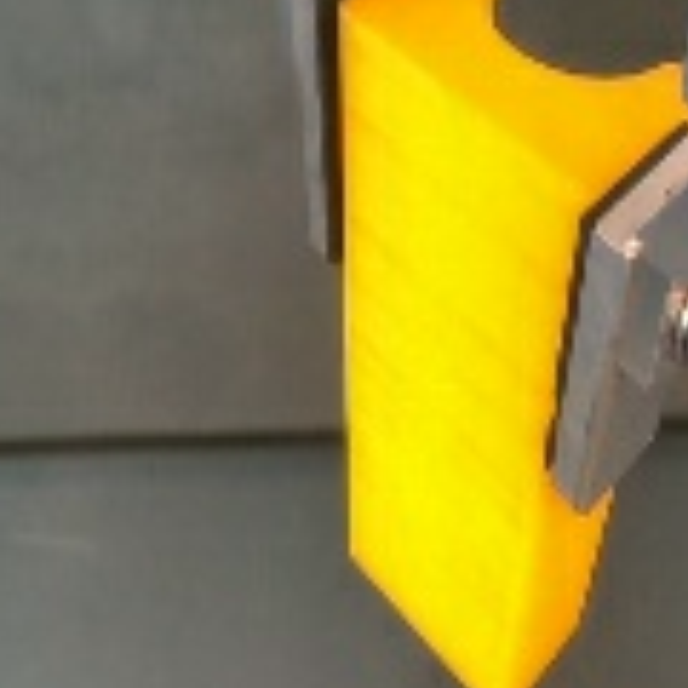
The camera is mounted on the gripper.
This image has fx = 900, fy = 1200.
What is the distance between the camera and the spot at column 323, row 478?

About 30.9 cm.

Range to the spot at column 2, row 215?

The camera is 30.7 cm from the spot at column 2, row 215.

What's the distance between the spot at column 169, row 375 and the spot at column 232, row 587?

roughly 6.0 cm

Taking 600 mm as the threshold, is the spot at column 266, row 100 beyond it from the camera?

no

